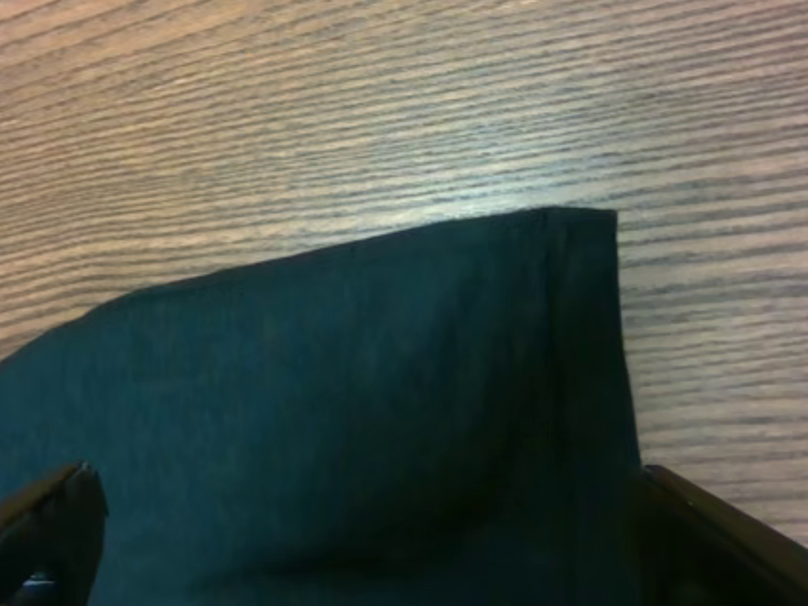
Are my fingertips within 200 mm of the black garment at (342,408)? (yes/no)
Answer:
yes
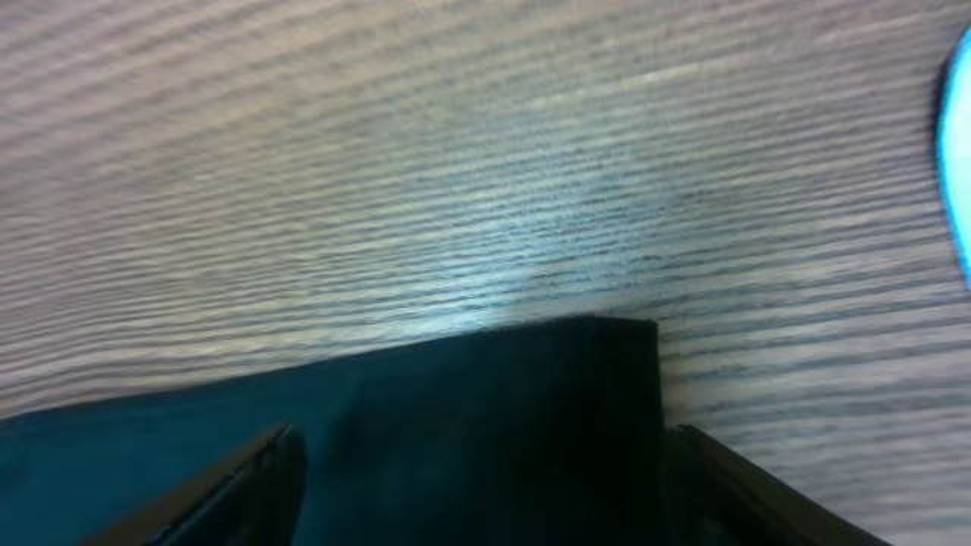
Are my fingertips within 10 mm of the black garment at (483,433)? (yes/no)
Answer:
no
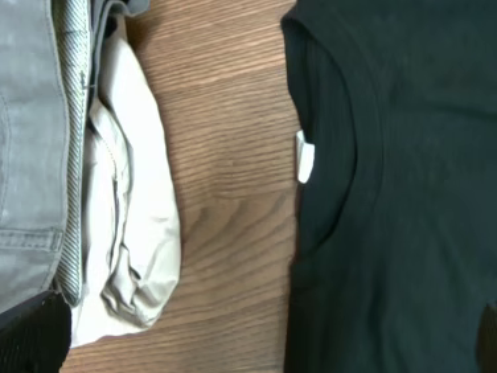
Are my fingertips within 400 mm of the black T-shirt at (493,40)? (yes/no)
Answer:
yes
